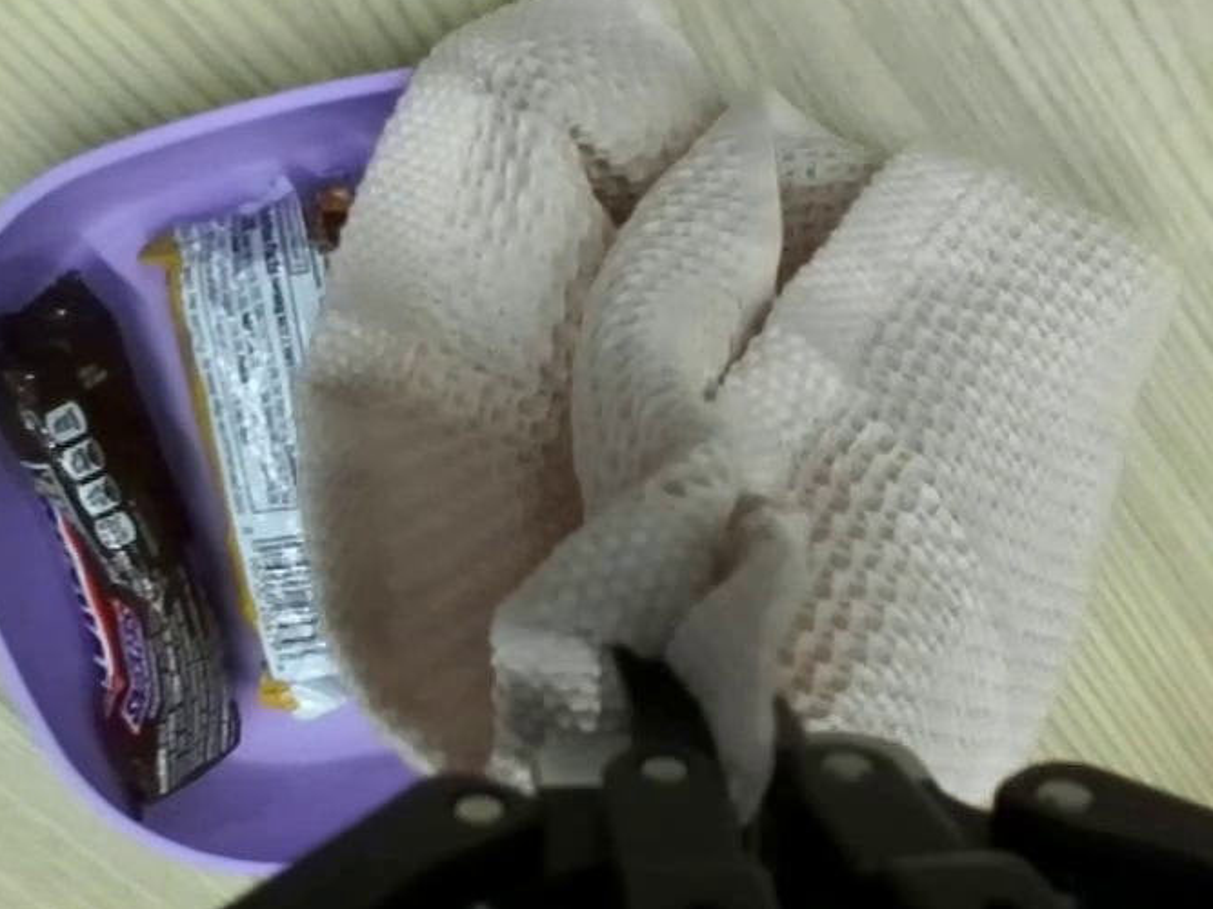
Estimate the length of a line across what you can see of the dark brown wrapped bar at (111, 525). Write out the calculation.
Physical span ≈ 11.7 cm
Endpoints: (35, 297), (195, 776)
Span in pixels = √((195 − 35)² + (776 − 297)²) = 505 px
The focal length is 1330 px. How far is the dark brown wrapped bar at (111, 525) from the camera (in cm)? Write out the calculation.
Depth = focal length × physical span ÷ span in pixels = 1330 × 11.7 ÷ 505 = 30.8 cm
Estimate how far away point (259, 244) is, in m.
0.276
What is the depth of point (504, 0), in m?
0.282
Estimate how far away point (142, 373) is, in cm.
30.4
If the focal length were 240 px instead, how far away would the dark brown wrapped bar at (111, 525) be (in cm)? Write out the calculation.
Depth = focal length × physical span ÷ span in pixels = 240 × 11.7 ÷ 505 = 5.6 cm
